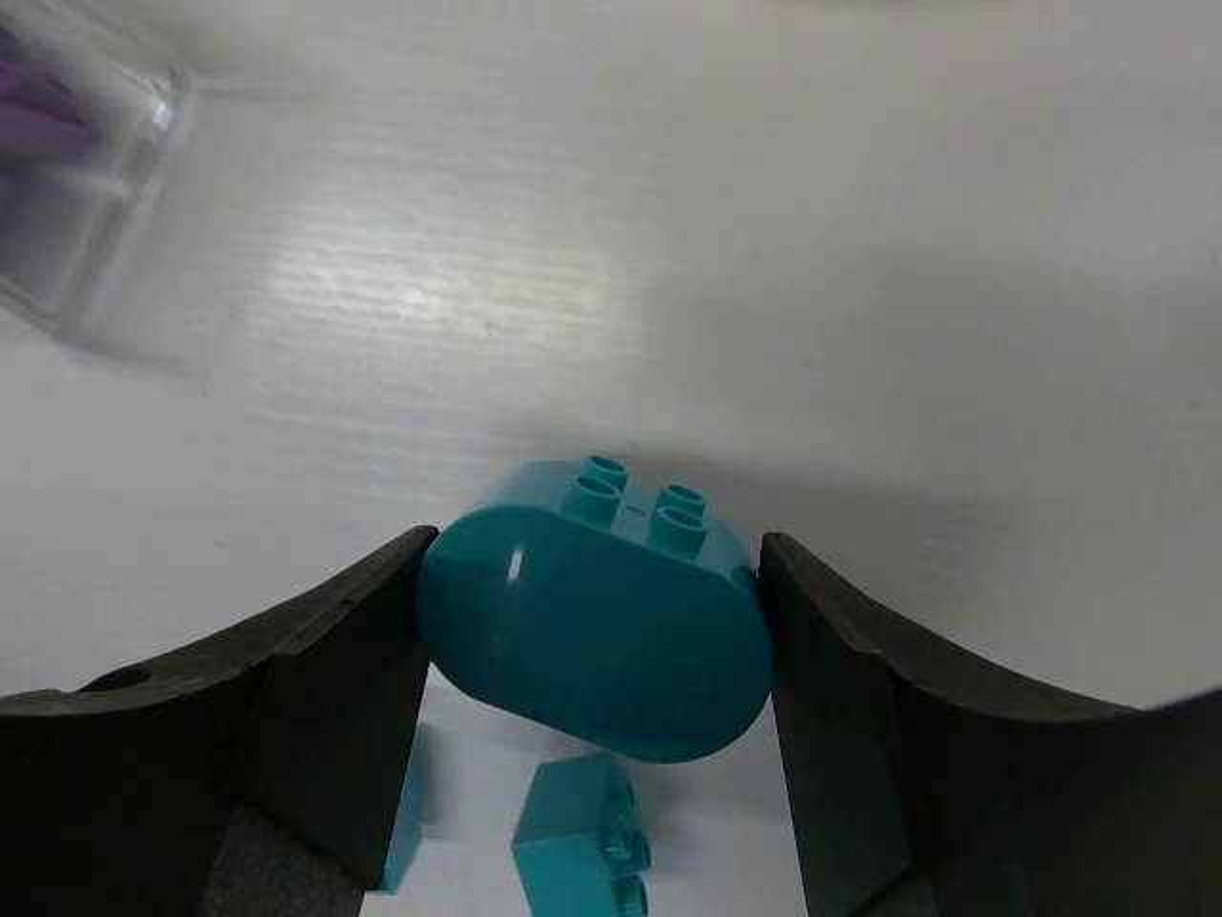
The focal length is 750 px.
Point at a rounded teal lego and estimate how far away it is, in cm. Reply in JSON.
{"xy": [587, 602], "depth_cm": 12.2}
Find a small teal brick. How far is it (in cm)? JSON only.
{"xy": [583, 854], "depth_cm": 15.7}
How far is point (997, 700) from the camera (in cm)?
6.9
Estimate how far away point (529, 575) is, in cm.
12.1
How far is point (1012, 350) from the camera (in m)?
0.162
